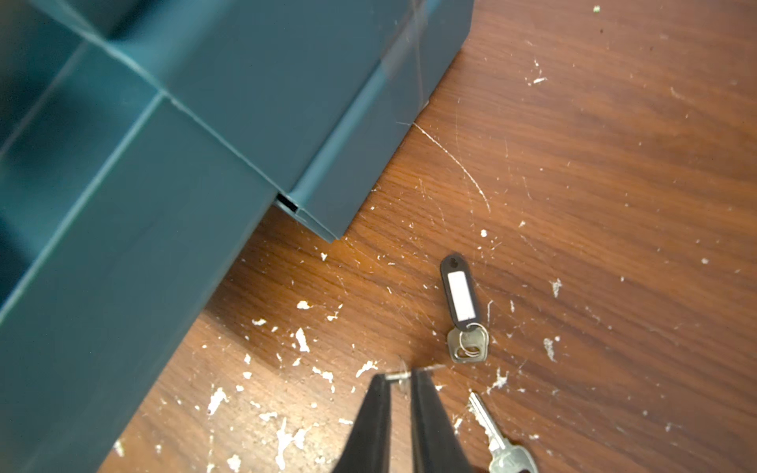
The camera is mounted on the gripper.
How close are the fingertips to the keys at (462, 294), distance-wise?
10.5 cm
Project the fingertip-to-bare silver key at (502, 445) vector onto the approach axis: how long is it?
2.9 cm
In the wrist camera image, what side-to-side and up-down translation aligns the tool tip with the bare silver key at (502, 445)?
7.0 cm right, 8.9 cm down
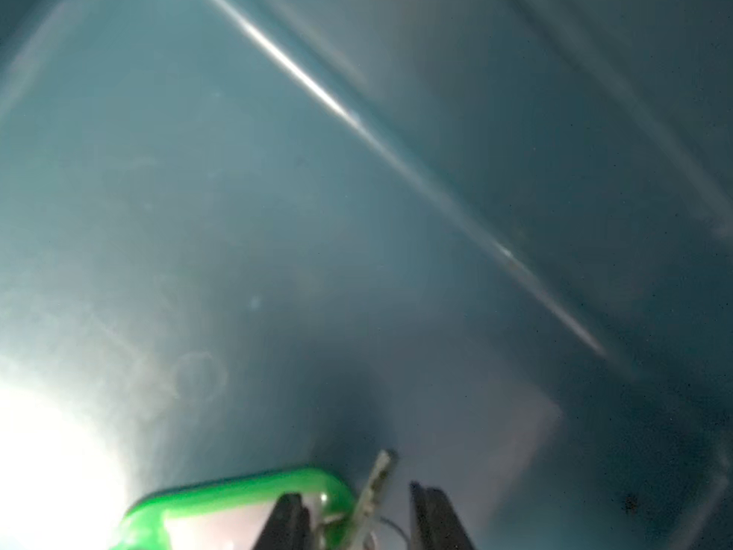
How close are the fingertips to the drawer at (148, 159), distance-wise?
7.6 cm
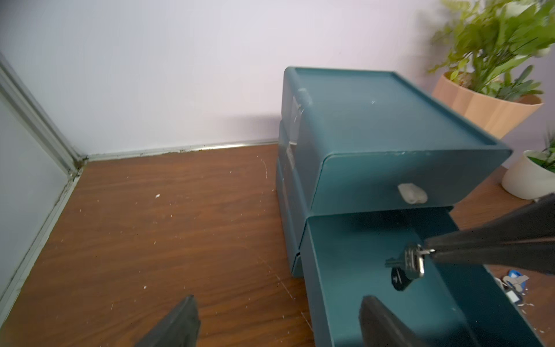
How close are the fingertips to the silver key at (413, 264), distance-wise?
10.4 cm
